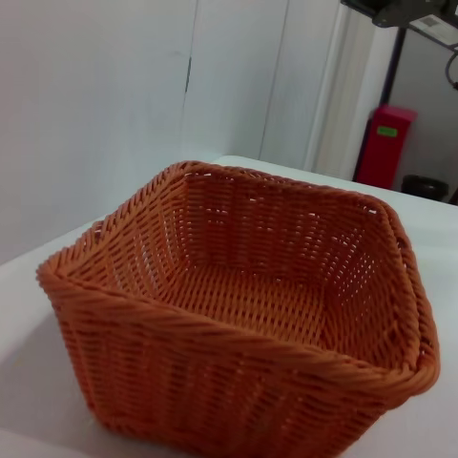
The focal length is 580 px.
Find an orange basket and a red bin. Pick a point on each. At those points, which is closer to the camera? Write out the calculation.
Orange basket: at (243, 315), depth: about 45.2 cm
Red bin: at (385, 144), depth: about 255.8 cm
Compare the depths: 45.2 < 255.8
Closer to the camera: orange basket
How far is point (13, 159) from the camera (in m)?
0.47
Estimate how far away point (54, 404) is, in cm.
34.5
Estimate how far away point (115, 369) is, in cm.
29.4
